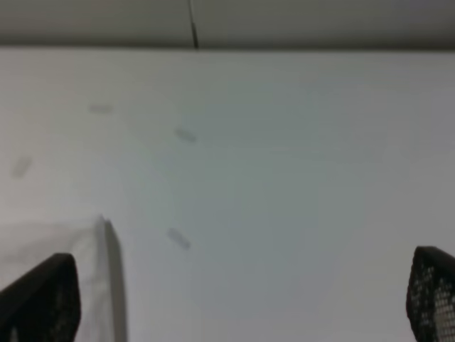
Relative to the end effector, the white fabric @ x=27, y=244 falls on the left.
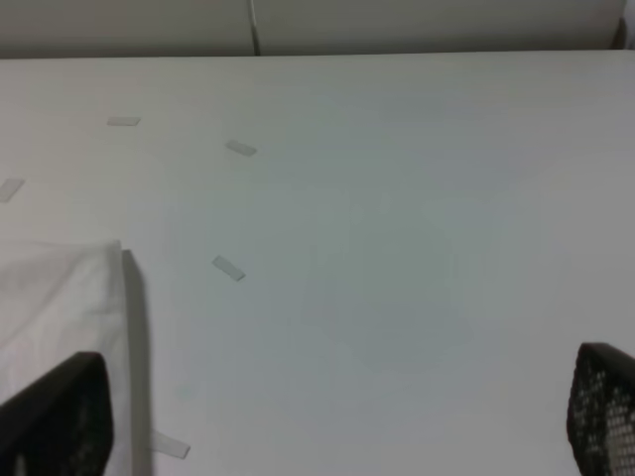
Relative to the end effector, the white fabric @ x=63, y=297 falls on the left.
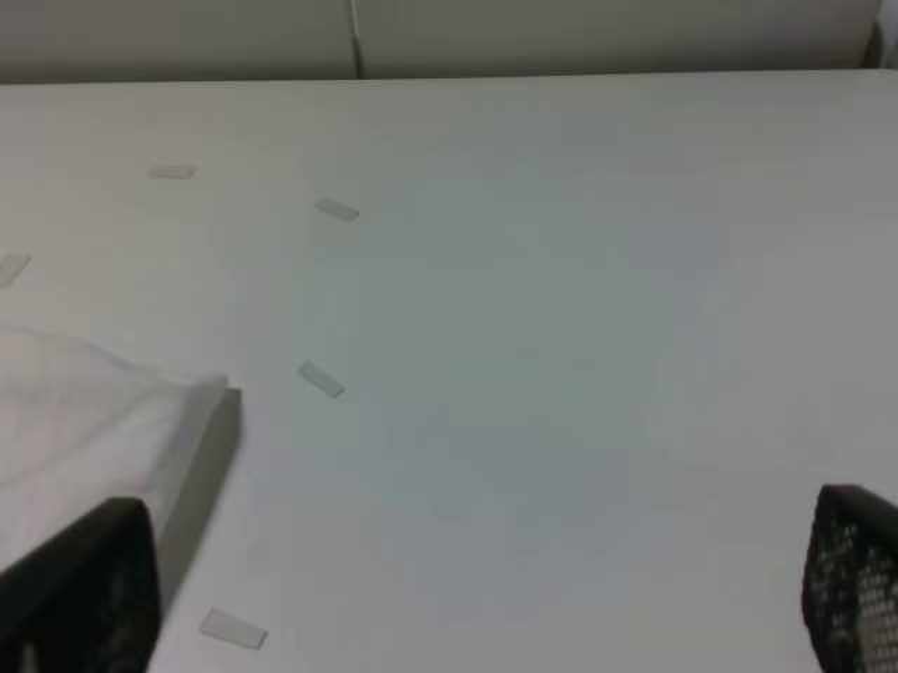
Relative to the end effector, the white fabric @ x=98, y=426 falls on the left.
